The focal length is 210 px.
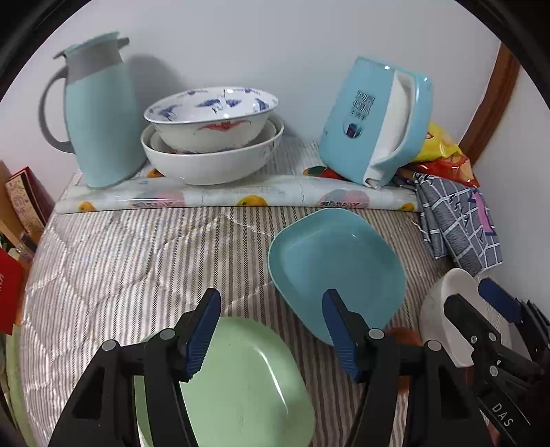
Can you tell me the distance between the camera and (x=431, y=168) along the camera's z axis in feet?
1.072

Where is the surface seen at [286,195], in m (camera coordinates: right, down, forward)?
(0.019, -0.054, 0.258)

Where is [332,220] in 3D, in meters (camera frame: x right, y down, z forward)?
(0.074, -0.022, 0.247)

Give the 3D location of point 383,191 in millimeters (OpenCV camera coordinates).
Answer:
(169, -71, 281)

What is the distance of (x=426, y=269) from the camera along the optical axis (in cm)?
24.9

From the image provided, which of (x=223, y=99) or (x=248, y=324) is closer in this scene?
(x=248, y=324)

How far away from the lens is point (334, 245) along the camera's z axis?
24.1cm

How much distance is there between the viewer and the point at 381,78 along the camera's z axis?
190 millimetres

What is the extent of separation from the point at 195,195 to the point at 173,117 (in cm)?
14.9

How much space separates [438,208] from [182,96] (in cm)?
43.7

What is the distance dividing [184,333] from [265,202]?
202 mm

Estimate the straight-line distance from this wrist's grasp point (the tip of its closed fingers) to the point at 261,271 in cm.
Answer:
9.1

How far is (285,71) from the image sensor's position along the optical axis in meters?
0.279

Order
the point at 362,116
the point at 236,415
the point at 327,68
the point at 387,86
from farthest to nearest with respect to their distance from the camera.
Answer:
1. the point at 327,68
2. the point at 362,116
3. the point at 387,86
4. the point at 236,415

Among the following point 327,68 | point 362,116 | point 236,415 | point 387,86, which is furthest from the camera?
point 327,68

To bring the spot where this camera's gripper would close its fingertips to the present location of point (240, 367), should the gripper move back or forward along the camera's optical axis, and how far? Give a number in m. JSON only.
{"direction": "forward", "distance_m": 0.027}

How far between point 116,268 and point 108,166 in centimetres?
15.9

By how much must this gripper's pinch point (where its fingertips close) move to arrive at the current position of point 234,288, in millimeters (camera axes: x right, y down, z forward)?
(-37, 15, 76)

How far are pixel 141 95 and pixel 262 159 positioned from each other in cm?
28.0

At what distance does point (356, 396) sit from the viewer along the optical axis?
6.07 inches

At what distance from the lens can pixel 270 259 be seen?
0.198 m

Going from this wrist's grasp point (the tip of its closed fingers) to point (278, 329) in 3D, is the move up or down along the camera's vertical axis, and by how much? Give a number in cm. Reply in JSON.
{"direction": "down", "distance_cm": 5.2}

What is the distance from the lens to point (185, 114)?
0.277 meters

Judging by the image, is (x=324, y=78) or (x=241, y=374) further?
(x=324, y=78)

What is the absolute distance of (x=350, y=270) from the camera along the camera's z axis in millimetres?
229

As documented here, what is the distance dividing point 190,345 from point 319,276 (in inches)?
6.78

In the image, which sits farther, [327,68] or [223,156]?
[327,68]
